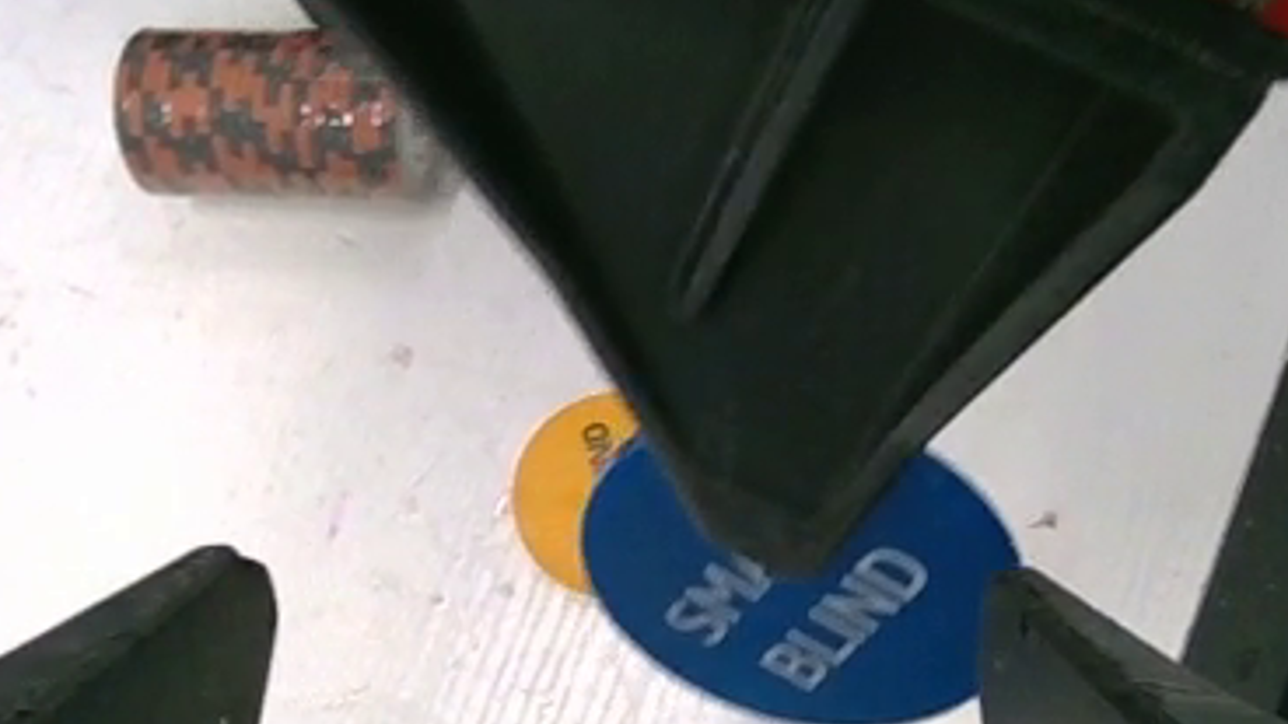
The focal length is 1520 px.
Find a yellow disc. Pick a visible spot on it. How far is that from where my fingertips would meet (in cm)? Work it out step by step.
Where the fingertips would meet: pixel (614, 593), depth: about 14.9 cm
Yellow disc: pixel (547, 515), depth: about 35.6 cm
Forward = object depth - fingertip depth = 35.6 - 14.9 = 20.7 cm
Right of the fingertips: about -2.3 cm
Down from the fingertips: about 0.5 cm
Total distance = sqrt(forward^2 + right^2 + down^2) = sqrt(20.7^2 + (-2.3)^2 + 0.5^2) = 20.8 cm
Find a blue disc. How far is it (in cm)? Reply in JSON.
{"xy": [834, 648], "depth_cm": 15.8}
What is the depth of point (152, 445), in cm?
37.4
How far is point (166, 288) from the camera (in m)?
0.378
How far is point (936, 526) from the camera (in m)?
0.154
